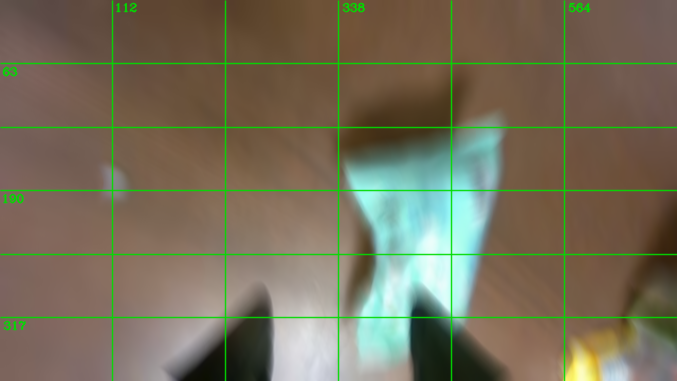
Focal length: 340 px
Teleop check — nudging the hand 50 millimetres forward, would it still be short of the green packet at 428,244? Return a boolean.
true
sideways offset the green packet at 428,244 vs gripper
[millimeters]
right: 45
